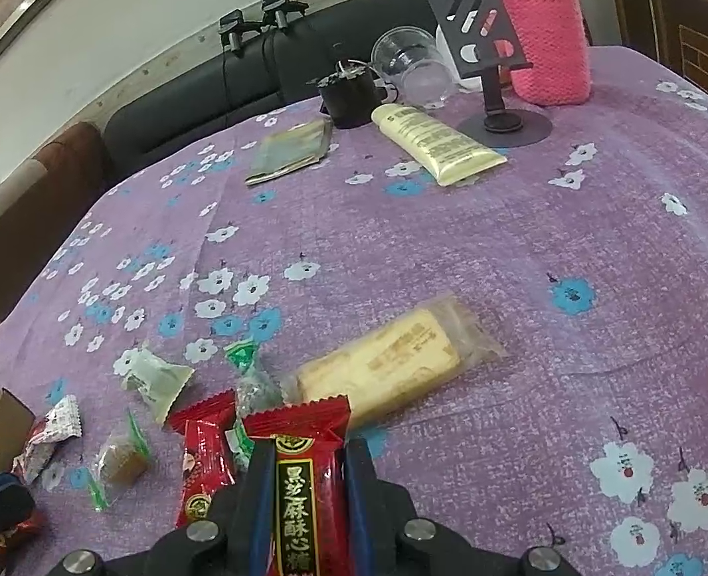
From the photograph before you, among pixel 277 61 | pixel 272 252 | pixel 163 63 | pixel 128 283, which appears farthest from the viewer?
pixel 163 63

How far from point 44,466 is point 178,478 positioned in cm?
13.0

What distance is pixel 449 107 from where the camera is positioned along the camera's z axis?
0.361 m

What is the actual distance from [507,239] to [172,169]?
50.5 cm

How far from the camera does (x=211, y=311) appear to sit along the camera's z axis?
24.5 centimetres

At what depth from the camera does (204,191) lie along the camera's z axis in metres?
0.416

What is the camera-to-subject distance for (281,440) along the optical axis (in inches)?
4.33

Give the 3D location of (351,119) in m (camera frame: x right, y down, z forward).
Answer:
(0.000, -0.174, 0.398)

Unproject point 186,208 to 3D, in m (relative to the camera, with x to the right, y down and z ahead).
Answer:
(-0.175, -0.088, 0.404)

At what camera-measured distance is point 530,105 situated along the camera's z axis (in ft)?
1.047

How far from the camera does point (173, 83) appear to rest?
131.5 centimetres

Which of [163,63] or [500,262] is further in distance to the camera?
[163,63]

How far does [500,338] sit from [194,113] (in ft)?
4.791

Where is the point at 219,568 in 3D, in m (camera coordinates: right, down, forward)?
(-0.025, 0.053, 0.062)

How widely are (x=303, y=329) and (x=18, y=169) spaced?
1.658 m

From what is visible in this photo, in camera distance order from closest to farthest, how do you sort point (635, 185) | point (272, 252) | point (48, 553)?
1. point (48, 553)
2. point (635, 185)
3. point (272, 252)

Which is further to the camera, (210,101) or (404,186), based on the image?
(210,101)

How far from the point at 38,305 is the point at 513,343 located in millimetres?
502

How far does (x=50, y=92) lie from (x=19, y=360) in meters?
1.854

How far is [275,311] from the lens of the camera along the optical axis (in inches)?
8.82

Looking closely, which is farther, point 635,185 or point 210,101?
point 210,101

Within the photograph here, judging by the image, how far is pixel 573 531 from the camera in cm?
9.9

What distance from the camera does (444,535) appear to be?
0.235ft
